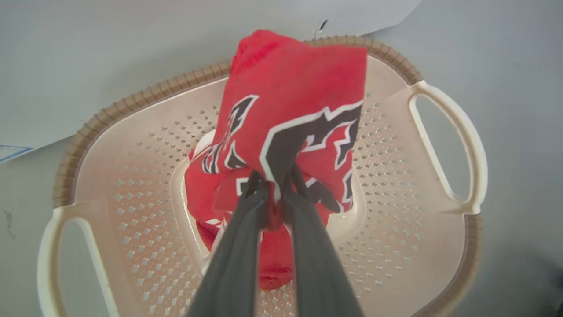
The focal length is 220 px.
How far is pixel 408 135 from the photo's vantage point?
0.227 meters

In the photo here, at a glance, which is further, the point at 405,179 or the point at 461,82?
the point at 461,82

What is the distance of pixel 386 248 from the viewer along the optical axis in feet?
0.858

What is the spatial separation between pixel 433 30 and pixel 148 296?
548 mm

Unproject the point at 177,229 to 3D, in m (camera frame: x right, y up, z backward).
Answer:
(-0.118, -0.088, -0.248)

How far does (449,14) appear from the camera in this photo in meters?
0.376

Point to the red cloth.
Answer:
[286,119]

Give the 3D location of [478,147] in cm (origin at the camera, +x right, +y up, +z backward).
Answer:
(16.1, 0.4, -17.0)

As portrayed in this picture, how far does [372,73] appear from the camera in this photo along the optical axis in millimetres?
203

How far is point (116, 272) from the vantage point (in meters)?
0.163

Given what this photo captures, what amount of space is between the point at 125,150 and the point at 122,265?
9.4cm

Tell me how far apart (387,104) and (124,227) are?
0.279 m

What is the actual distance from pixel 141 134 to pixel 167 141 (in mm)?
28

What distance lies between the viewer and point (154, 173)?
0.739 ft

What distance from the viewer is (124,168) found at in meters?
0.191

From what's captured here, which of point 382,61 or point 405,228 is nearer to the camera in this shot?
point 382,61

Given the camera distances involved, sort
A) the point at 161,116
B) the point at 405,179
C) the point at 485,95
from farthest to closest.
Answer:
the point at 485,95 > the point at 405,179 > the point at 161,116

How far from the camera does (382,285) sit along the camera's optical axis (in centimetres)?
22.0
